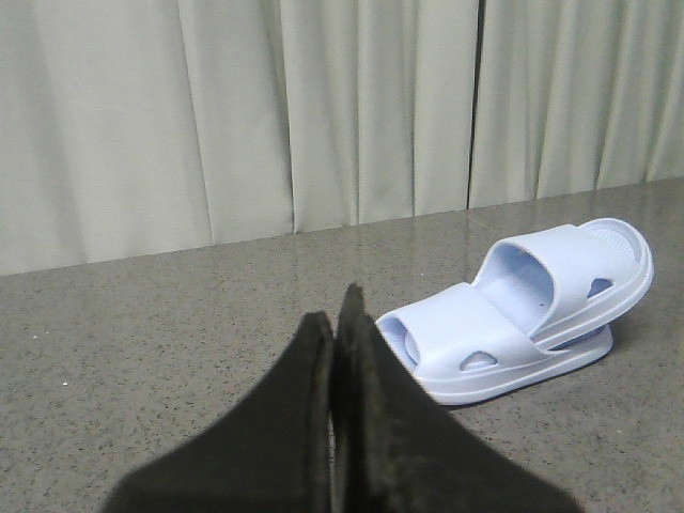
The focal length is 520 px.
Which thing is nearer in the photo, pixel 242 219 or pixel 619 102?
pixel 242 219

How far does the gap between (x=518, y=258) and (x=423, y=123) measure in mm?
360

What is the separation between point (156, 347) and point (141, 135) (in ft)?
0.96

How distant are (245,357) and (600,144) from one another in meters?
0.73

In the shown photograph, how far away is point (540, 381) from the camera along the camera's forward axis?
428 mm

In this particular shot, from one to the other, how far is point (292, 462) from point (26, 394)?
470 mm

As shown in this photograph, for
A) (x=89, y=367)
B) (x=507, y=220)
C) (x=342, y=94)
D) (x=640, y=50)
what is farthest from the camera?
(x=640, y=50)

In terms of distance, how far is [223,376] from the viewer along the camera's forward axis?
0.45 meters

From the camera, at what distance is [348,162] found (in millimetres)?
768

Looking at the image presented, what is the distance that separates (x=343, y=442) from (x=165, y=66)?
0.63m

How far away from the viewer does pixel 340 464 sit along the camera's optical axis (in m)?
0.10

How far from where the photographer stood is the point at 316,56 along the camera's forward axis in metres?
0.69

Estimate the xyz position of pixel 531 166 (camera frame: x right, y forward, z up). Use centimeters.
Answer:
(31.4, 87.4, 11.1)

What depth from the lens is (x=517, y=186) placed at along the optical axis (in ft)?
2.87

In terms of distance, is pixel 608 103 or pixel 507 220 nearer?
pixel 507 220

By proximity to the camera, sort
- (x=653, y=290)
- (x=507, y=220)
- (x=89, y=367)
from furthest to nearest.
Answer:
1. (x=507, y=220)
2. (x=653, y=290)
3. (x=89, y=367)

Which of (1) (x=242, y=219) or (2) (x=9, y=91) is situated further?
(1) (x=242, y=219)

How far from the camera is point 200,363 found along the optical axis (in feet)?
1.55

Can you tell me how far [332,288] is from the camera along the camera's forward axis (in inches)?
23.75

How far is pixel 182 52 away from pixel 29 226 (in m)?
0.29

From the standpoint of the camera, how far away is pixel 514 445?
1.195ft

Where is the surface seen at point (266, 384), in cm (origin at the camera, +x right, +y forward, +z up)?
(-1.3, 8.7, -2.5)

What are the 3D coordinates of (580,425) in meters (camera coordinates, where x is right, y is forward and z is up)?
(0.171, 0.379, -0.138)
